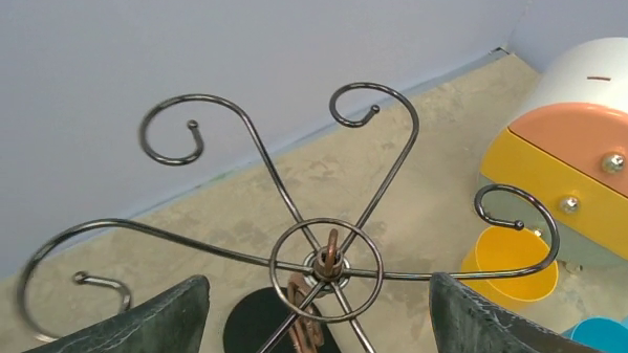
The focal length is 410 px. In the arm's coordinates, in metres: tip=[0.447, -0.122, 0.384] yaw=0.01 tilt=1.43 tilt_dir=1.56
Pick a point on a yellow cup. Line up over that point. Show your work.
Yellow cup: pixel (501, 247)
Where the gripper would land: (310, 327)
Offset right in the picture ≈ 0.214 m
Offset up in the picture ≈ 0.155 m
Picture right, in the arm's axes = (cos(yaw), sin(yaw)) = (cos(0.01), sin(0.01)) = (1.000, 0.010)
Picture up, in the arm's axes = (-sin(yaw), cos(yaw)) = (-0.010, 1.000)
Move = offset right × picture right + offset up × picture up = 0.214 × (1.000, 0.010) + 0.155 × (-0.010, 1.000) = (0.212, 0.157) m
Target = tip + move = (0.447, -0.122) + (0.212, 0.157) = (0.659, 0.035) m
Length of the move = √(0.212² + 0.157²) = 0.264 m
Lined up before the move (within 0.02 m)? 0.264 ≥ 0.02, so no
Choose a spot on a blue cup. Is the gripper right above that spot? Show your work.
Blue cup: pixel (602, 333)
Where the gripper would land: (310, 327)
Offset right in the picture ≈ 0.289 m
Offset up in the picture ≈ 0.058 m
Picture right, in the arm's axes = (cos(yaw), sin(yaw)) = (cos(0.01), sin(0.01)) = (1.000, 0.010)
Picture up, in the arm's axes = (-sin(yaw), cos(yaw)) = (-0.010, 1.000)
Move = offset right × picture right + offset up × picture up = 0.289 × (1.000, 0.010) + 0.058 × (-0.010, 1.000) = (0.288, 0.061) m
Target = tip + move = (0.447, -0.122) + (0.288, 0.061) = (0.735, -0.061) m
Length of the move = √(0.288² + 0.061²) = 0.294 m
Lined up (within 0.02 m)? 0.294 ≥ 0.02, so no
